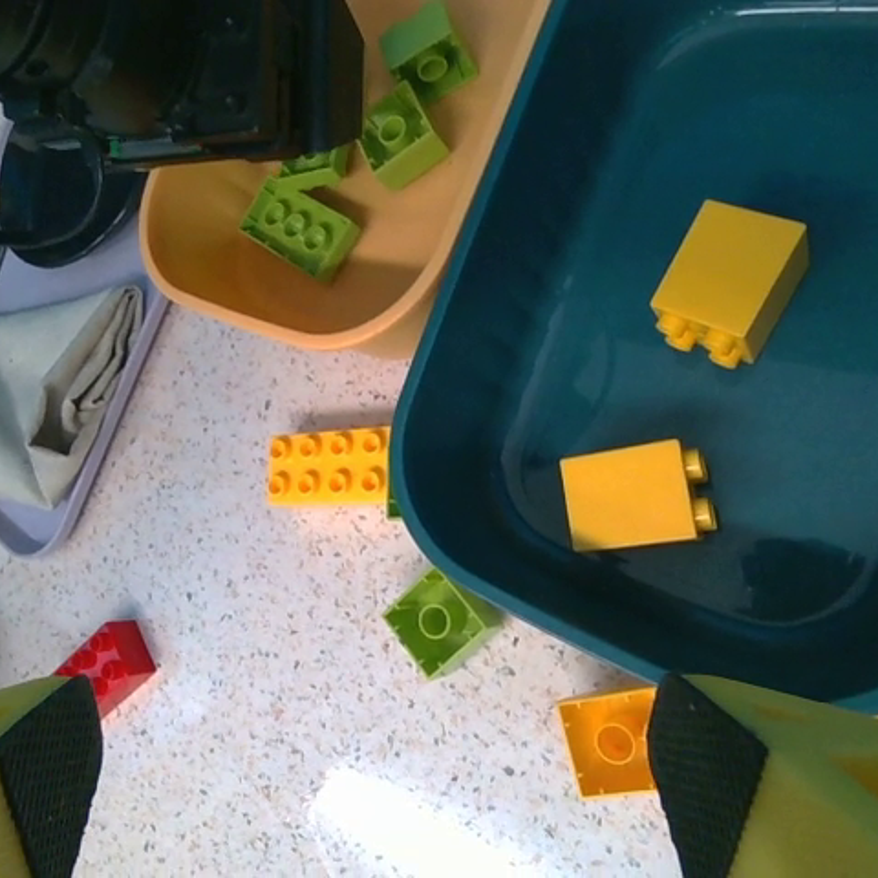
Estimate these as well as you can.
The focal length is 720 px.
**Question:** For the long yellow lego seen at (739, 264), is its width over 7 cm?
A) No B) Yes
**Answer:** A

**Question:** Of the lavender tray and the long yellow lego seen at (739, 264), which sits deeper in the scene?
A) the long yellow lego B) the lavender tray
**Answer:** B

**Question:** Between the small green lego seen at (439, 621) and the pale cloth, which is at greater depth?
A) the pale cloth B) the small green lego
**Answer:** A

